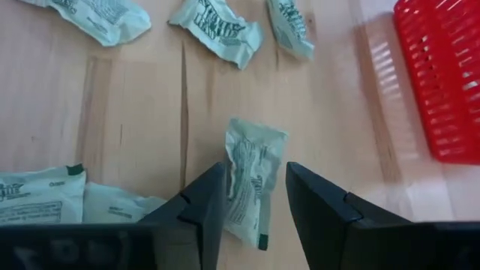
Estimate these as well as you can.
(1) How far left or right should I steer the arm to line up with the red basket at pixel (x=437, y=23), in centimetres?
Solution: 11.7 centimetres to the right, more or less.
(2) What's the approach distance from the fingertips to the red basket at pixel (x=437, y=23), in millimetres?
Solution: 75 millimetres in the pointing direction.
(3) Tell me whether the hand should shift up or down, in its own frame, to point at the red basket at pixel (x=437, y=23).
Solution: The gripper should go up.
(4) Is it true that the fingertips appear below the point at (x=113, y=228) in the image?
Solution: No.
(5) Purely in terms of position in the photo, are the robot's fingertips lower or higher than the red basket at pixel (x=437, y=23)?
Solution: The robot's fingertips are lower in the photo.
